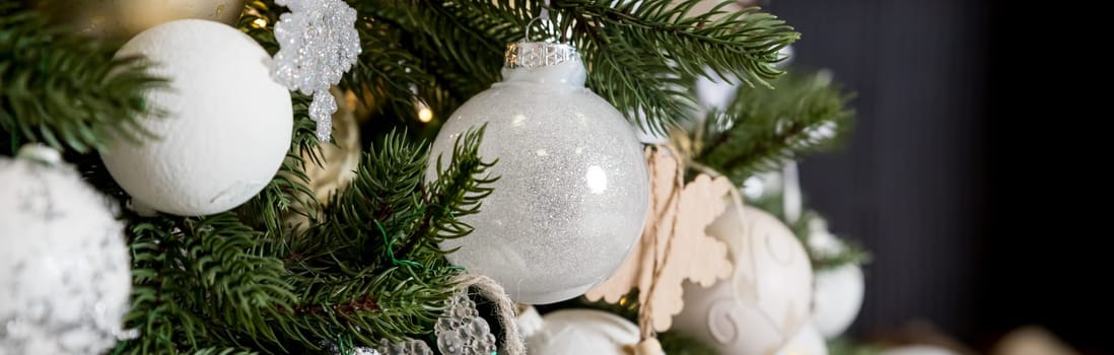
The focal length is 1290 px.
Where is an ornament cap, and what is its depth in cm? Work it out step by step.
Pixel: (538, 55)
Edge pixels: (504, 57), (578, 53)
Apparent size = √((578 - 504)² + (57 - 53)²) = 74 px
Actual size ≈ 2.7 cm
Distance = focal length · actual size / apparent size = 1290 · 2.7 / 74 = 47.1 cm
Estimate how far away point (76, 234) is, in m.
0.357
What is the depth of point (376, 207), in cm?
44.3
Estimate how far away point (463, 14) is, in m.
0.528
